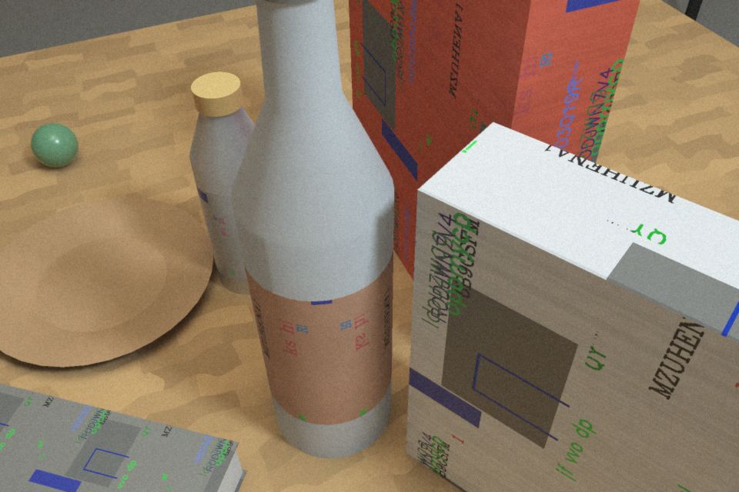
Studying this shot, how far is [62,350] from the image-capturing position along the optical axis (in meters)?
0.475

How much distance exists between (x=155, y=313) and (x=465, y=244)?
29.6 cm

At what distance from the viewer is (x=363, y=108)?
0.522 m

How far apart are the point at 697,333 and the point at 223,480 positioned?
27.1cm

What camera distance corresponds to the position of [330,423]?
1.312 ft

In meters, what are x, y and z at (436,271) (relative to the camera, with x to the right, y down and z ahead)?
(0.029, 0.011, 0.303)

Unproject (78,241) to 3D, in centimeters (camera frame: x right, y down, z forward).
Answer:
(-23.5, -0.4, 56.1)

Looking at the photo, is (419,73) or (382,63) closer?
(419,73)

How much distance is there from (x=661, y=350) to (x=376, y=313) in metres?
0.144

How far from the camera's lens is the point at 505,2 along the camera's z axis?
30.2 cm

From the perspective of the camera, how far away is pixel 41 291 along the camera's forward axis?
0.525 meters

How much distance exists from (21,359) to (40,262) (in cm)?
10.0

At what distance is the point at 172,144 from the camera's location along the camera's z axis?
66.1 centimetres

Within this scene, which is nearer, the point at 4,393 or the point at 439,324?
the point at 439,324

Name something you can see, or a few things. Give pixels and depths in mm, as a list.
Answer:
- ball [54, 144]: 611 mm

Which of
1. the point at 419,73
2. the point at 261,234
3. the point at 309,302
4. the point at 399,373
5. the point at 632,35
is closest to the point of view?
the point at 261,234

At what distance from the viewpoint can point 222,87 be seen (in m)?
0.423

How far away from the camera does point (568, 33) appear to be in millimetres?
303
